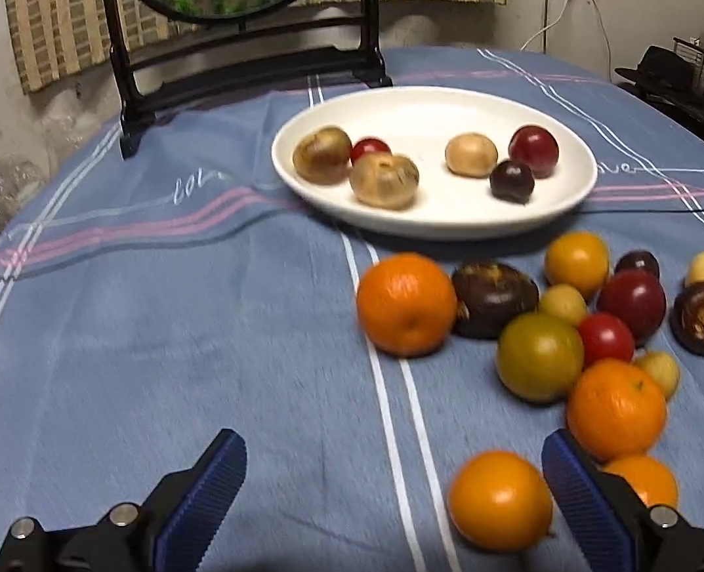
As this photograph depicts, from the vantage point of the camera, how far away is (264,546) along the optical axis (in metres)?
0.125

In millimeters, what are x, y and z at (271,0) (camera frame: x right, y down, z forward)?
(-114, -372, 423)

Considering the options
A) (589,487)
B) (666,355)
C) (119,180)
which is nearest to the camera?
(589,487)

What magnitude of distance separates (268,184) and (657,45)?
5.240 ft

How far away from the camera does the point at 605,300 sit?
0.576ft

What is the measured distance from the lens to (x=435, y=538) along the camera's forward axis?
0.123 metres

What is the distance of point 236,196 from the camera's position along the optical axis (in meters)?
0.279

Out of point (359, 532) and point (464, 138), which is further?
point (464, 138)

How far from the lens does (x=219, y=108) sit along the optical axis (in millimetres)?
495

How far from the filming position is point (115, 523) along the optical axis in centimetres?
6.4

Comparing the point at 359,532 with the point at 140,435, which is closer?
the point at 359,532

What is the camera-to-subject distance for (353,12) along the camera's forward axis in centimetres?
96.5

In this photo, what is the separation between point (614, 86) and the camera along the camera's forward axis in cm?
50.1

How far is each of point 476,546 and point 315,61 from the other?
1.830 ft

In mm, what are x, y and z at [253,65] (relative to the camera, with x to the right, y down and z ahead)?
(-139, -300, 481)

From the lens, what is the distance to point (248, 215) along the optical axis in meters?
0.267

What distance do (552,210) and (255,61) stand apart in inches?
17.73

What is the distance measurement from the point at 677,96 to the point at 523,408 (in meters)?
1.300

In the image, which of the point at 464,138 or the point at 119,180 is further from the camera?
the point at 119,180

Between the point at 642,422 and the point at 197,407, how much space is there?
19.1 cm

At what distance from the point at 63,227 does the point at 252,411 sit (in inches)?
11.31

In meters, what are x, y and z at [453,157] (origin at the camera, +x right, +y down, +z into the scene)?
(0.075, -0.099, 0.289)

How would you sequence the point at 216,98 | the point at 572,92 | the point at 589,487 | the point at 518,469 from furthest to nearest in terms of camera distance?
the point at 216,98 → the point at 572,92 → the point at 518,469 → the point at 589,487
